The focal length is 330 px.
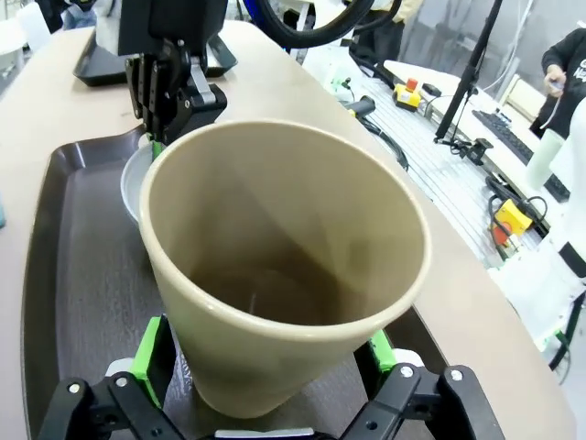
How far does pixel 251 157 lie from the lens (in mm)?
121

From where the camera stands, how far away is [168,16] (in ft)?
0.535

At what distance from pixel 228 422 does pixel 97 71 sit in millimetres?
589

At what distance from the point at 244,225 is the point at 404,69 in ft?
4.138

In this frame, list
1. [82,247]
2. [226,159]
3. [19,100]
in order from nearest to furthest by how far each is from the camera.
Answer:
[226,159], [82,247], [19,100]

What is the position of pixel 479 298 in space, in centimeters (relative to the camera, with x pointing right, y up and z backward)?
(20.8, -7.6, -31.1)

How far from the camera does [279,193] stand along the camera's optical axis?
5.24 inches

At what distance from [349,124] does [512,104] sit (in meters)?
2.691

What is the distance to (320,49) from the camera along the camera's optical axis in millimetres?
837

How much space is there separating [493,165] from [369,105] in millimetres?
395

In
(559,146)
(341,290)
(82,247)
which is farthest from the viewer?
(559,146)

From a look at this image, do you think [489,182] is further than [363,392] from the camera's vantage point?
Yes

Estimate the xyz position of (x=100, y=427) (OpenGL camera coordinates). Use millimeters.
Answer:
(-61, -65, -82)

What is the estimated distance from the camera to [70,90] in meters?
0.427

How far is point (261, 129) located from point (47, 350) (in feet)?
0.682

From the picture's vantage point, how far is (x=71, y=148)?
0.300 m

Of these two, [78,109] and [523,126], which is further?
[523,126]

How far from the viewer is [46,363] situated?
0.170 metres

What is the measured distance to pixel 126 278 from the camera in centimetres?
24.0

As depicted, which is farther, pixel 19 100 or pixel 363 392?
pixel 19 100

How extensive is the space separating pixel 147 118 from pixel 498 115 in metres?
1.273

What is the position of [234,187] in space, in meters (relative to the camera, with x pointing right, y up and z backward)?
(-0.020, 0.015, -0.127)

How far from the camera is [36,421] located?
5.28 inches
